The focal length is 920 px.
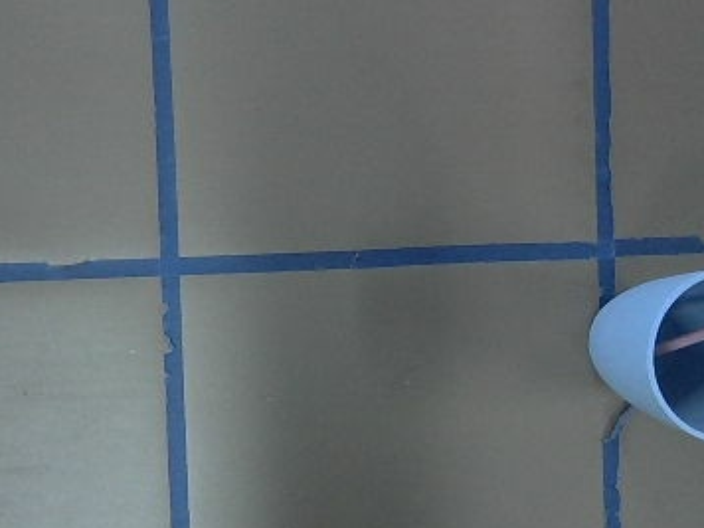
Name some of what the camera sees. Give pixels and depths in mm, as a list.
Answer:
- cup [699, 362]: 490 mm

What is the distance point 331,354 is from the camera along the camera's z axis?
0.496m

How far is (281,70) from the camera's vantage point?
49.8cm

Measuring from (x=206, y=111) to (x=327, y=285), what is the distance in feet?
0.370

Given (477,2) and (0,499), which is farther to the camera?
(477,2)

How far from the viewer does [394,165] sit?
19.77 inches

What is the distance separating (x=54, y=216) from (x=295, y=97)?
0.143 metres

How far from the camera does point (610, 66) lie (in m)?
0.515

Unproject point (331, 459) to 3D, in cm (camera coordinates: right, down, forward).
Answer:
(-1.1, 10.7, 49.5)

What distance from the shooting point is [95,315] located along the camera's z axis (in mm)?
485

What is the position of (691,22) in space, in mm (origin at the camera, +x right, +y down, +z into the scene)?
(188, -133, 520)

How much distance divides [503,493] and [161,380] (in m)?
0.198

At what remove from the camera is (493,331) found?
0.505m

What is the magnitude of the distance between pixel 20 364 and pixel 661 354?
34.9 centimetres

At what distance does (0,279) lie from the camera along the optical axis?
0.480 m

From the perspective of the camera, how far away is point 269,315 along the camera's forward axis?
1.620 ft
